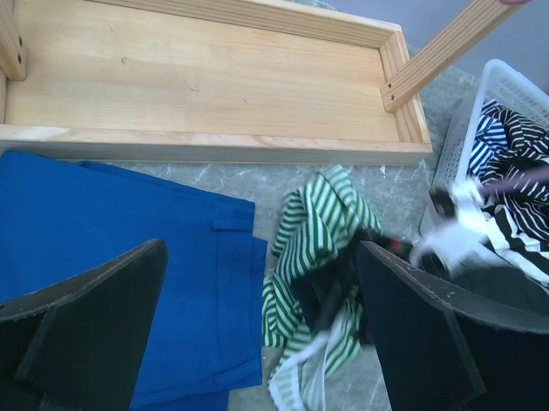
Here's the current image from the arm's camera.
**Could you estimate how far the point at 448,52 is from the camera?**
448 millimeters

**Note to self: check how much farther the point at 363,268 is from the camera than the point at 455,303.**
61 millimeters

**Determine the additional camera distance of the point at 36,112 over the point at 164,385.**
50 millimeters

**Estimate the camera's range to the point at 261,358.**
370 millimeters

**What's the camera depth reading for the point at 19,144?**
331 millimeters

